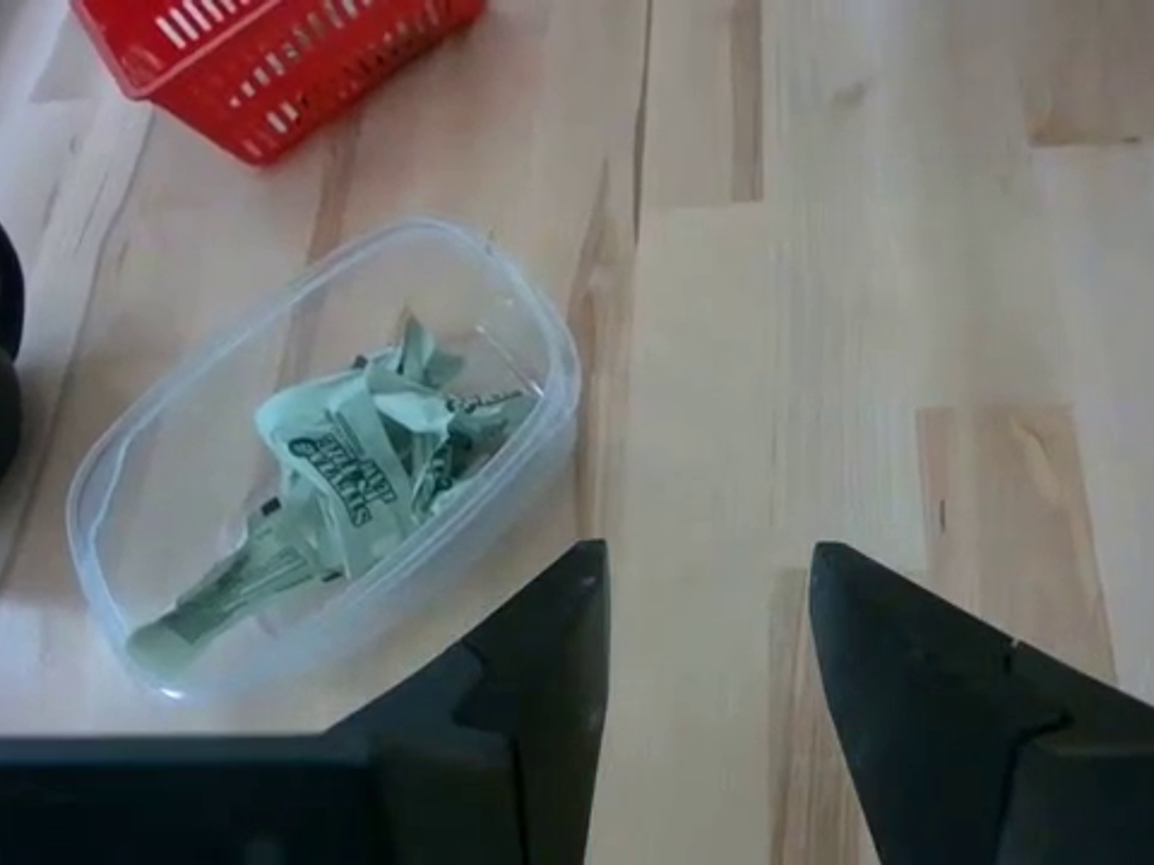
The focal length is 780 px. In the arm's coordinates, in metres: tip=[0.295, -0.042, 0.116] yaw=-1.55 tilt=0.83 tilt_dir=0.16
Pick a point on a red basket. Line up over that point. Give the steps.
Red basket: pixel (253, 68)
Where the gripper would land: (745, 697)
Error right in the image: about -0.164 m
Error up in the image: about 0.220 m
Image right, in the arm's axes = (cos(yaw), sin(yaw)) = (cos(-1.55), sin(-1.55)) = (0.021, -1.000)
Image up, in the arm's axes = (-sin(yaw), cos(yaw)) = (1.000, 0.021)
Move = error right * image right + error up * image up = -0.164 * (0.021, -1.000) + 0.220 * (1.000, 0.021) = (0.217, 0.169) m
New position = tip + move = (0.295, -0.042) + (0.217, 0.169) = (0.512, 0.127) m
Length of the move = sqrt(0.217^2 + 0.169^2) = 0.275 m
Lined up before moving (within 0.02 m)? 0.275 >= 0.02, so no
